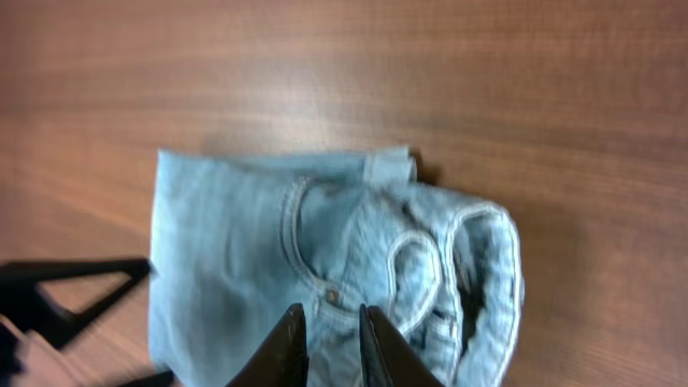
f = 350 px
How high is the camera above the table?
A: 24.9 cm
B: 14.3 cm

A: 24.9 cm

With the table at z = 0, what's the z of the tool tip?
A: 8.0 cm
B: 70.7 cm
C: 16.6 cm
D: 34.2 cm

C: 16.6 cm

